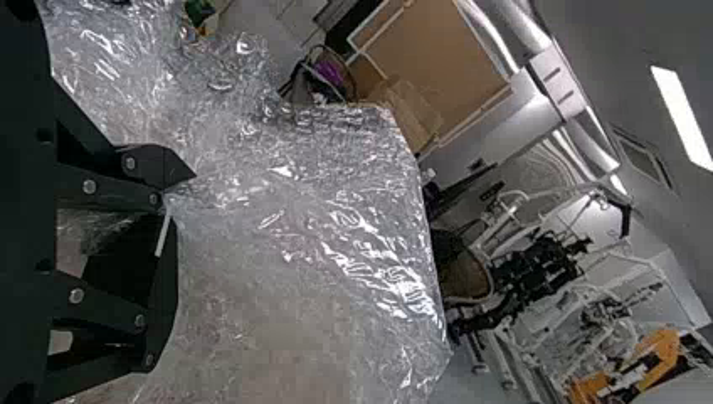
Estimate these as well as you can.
Q: Let me know the depth of the point at x=429, y=54.
A: 3.37 metres
Q: Can you tell how far the point at x=621, y=312 is from the camera?
A: 3.32 metres
Q: Now find how far the point at x=633, y=167 is from the point at x=444, y=27.
A: 3.60 metres
Q: Given 1.9 metres, is the point at x=444, y=27 nearer the camera than that?
A: no
Q: What's the distance from my viewpoint to the point at x=624, y=155?
A: 4.91 metres
